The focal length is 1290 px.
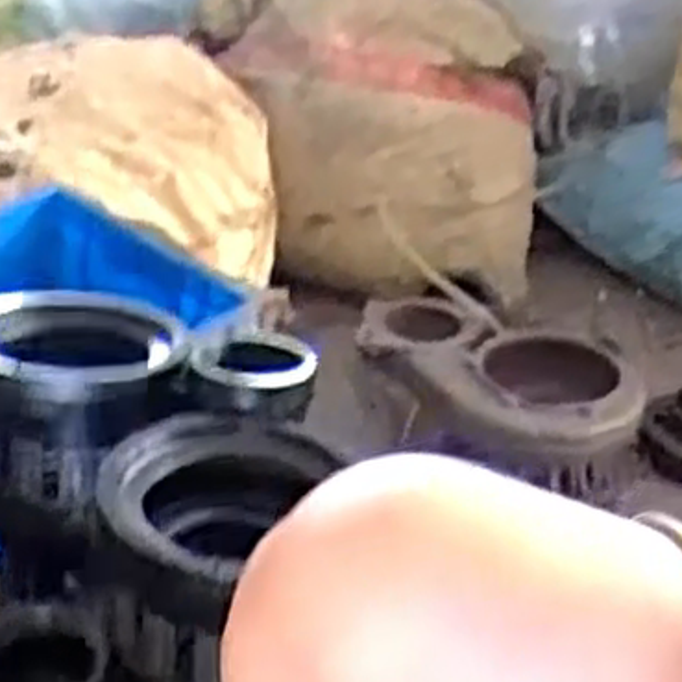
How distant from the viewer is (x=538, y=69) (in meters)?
1.610

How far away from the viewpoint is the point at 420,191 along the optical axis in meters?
1.489

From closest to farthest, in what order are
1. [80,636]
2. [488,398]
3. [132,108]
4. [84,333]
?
1. [80,636]
2. [84,333]
3. [488,398]
4. [132,108]

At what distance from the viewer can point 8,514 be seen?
75.0 cm

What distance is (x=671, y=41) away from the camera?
5.161 feet

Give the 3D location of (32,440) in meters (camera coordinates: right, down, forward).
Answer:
(-0.185, 0.059, 0.760)

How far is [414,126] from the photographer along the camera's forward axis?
1.499 meters

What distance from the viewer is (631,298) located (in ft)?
5.070

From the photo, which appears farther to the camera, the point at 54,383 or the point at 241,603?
the point at 54,383

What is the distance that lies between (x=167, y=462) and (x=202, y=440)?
2.7 centimetres

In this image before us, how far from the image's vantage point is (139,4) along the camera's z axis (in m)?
1.952

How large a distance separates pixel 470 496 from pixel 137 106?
3.558 feet

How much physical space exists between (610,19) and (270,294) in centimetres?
53.3

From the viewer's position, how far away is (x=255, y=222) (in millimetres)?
1436

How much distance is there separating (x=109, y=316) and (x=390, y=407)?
1.898 ft

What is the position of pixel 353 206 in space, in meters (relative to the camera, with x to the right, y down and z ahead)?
(0.012, -0.149, 1.474)

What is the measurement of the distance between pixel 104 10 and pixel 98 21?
3.1cm

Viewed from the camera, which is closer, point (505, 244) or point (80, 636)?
point (80, 636)

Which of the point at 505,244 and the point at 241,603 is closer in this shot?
the point at 241,603

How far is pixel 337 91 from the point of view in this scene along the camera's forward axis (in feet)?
4.840

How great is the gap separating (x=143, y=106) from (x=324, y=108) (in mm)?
202

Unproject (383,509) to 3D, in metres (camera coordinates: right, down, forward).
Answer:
(0.014, 0.057, 0.439)

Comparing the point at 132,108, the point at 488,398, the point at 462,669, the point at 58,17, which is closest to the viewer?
the point at 462,669
